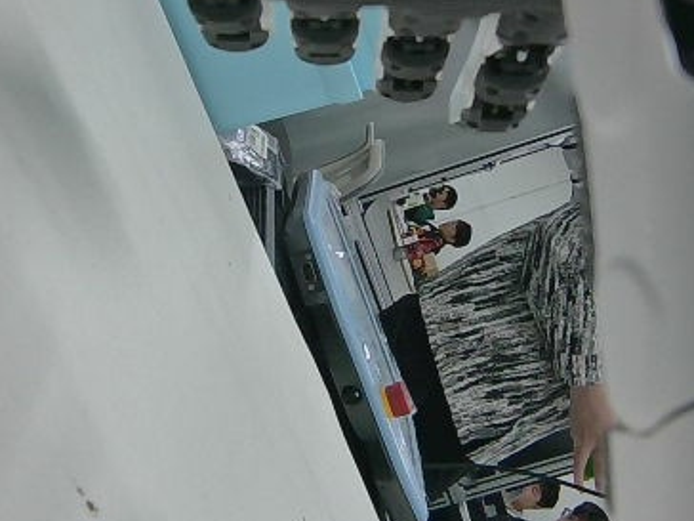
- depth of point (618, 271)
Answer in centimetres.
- 10 centimetres
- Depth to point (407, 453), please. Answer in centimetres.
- 77 centimetres
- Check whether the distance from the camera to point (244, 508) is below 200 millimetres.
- No
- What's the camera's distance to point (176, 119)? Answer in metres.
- 0.44 metres
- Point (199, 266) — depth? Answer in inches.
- 16 inches
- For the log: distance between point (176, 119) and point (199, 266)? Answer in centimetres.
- 9 centimetres
